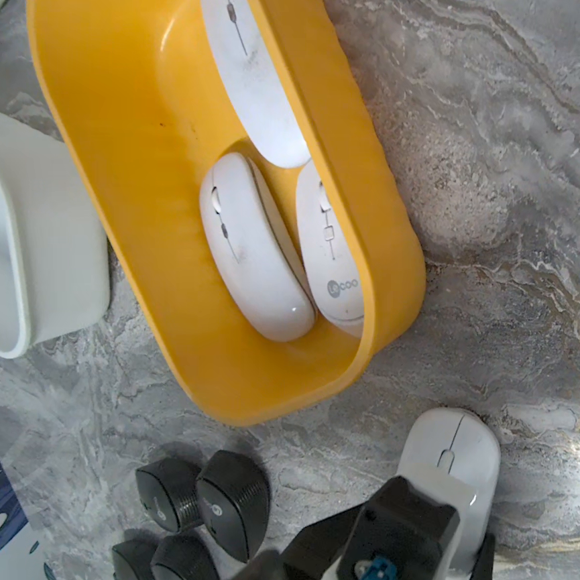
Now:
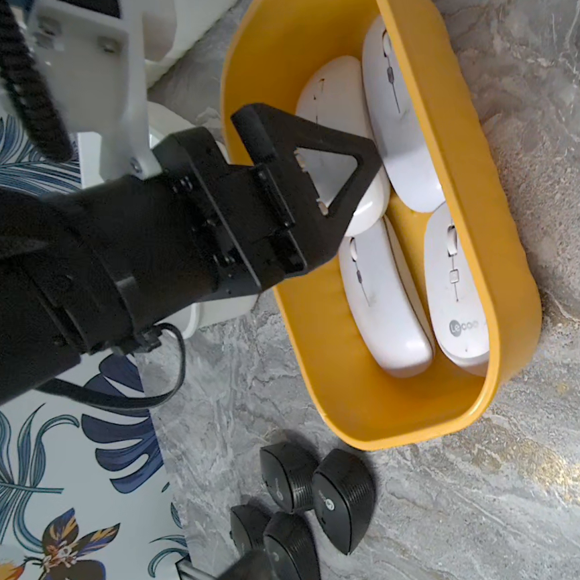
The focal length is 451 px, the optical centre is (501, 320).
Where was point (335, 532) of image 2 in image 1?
[229, 540]
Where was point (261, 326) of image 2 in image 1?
[119, 334]
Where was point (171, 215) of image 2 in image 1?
moved
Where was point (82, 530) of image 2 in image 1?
out of view
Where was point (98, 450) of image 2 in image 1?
out of view
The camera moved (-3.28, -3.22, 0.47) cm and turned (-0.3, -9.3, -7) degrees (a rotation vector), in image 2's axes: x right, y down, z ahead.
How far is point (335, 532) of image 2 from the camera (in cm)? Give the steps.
In image 1: (229, 540)
Lens distortion: small, but non-square pixels can throw off triangulation
Depth by eye ≈ 38.0 cm
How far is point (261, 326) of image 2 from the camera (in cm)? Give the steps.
In image 1: (119, 334)
Lens distortion: small
With the camera's turn undone = (119, 334) rotated by (0.3, 9.3, 7) degrees = (231, 293)
Parallax in y = 293 - 326 = -33 px
Pixels from centre = 293 - 320 = -27 px
Depth = (focal length * move down - pixels from centre * move ahead) / parallax = (451 * (-3.22) - (-27) * 0.47) / (-33) = (-1452.22 - (-12.69)) / (-33) = -1439.53 / (-33) = 43.6 cm
